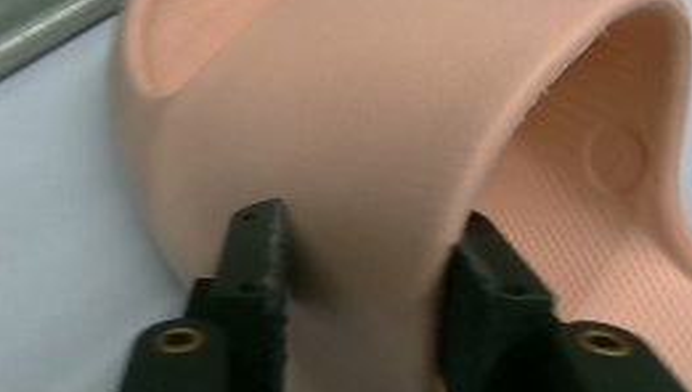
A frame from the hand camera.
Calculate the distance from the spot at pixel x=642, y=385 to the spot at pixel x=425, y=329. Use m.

0.031 metres

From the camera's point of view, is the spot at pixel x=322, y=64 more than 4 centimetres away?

Yes

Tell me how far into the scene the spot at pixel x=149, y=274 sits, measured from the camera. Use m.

0.155 metres

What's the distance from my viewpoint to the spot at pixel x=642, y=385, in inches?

2.5 inches

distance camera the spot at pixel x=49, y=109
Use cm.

17.8 centimetres

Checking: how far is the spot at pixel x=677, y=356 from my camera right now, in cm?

15.3 centimetres

